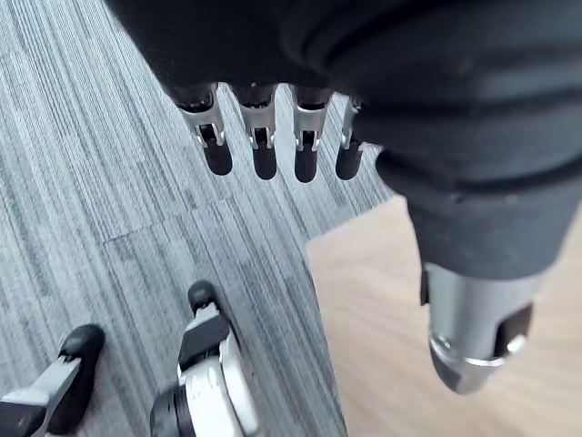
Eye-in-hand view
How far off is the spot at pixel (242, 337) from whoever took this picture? 58.6 centimeters
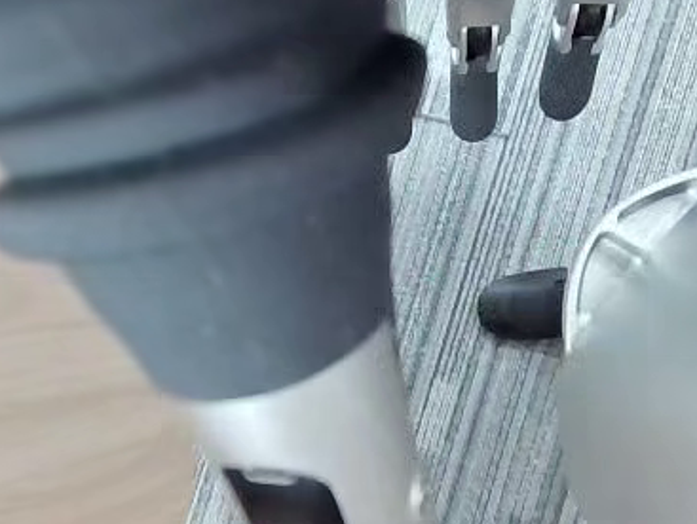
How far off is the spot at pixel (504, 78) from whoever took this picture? 60.0 centimeters
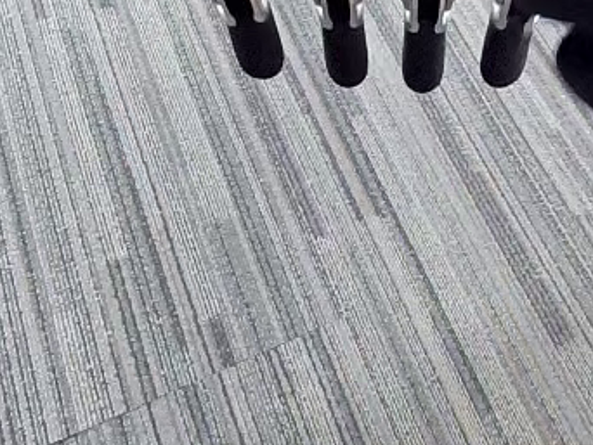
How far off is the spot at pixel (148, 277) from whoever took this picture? 56.4 centimeters
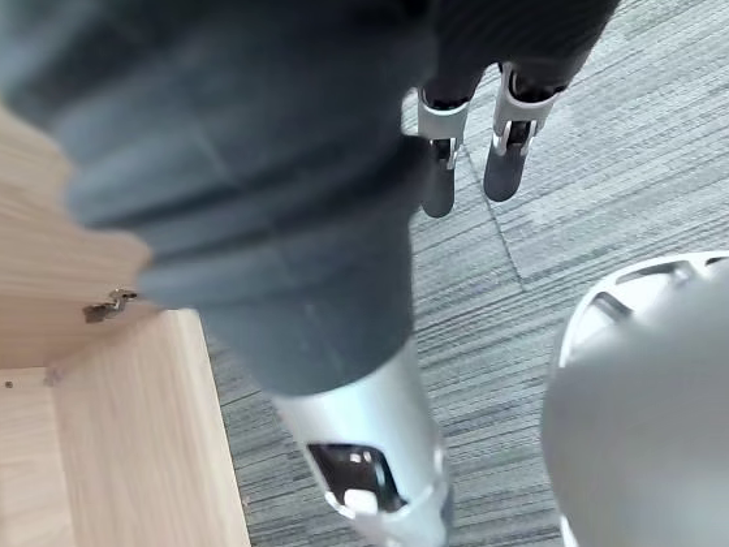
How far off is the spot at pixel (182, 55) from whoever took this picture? 4.3 centimeters
